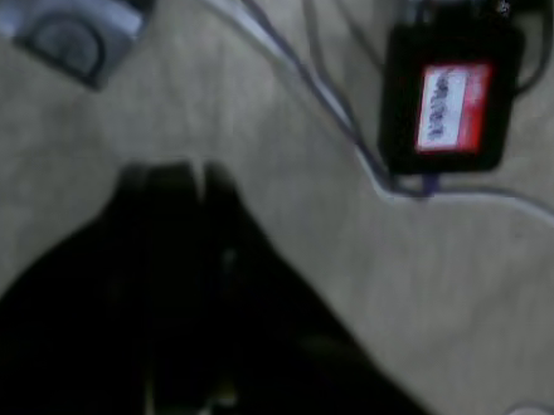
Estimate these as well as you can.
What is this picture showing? A dim, blurry view past a dark gripper shows a grey surface with thin cables, a black box-shaped device with a red and white sticker, and a silvery-grey object near the top left.
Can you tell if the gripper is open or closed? It looks closed, but it's too dark to be sure
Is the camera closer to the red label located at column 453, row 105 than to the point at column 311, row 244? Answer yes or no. yes
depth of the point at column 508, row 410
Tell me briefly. Around 91.0 centimeters.
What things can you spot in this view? Black box-shaped device, cables, silvery-grey object, dark gripper, grey surface
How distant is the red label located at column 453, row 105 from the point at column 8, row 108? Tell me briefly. About 40.8 centimeters, straight-line.
